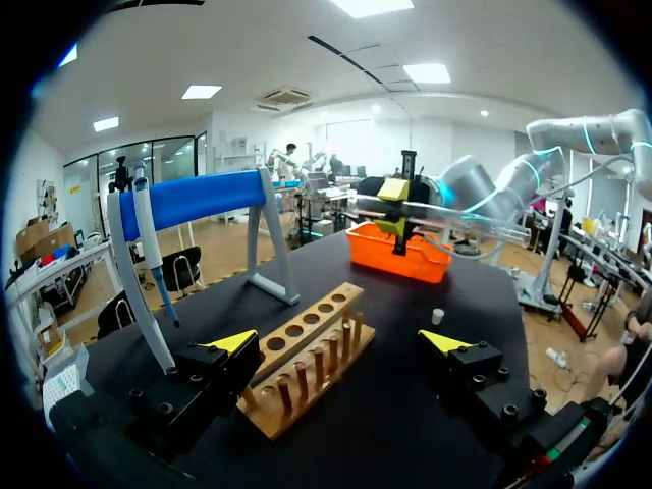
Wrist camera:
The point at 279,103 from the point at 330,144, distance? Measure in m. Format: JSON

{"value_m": 2.41}

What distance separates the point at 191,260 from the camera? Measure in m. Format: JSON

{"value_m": 1.08}

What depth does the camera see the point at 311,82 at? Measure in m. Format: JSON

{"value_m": 2.72}

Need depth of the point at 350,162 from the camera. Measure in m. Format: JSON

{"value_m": 5.71}

